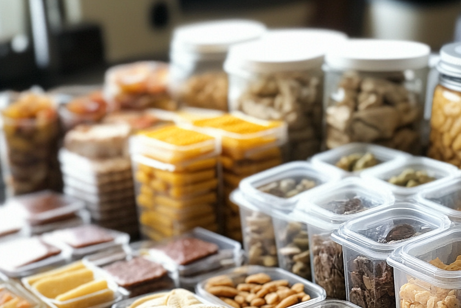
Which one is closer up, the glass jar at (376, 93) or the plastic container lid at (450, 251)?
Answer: plastic container lid
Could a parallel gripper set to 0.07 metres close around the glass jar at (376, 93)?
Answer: No.
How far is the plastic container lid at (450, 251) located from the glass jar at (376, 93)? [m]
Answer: 0.239
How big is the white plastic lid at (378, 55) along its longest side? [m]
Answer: 0.105
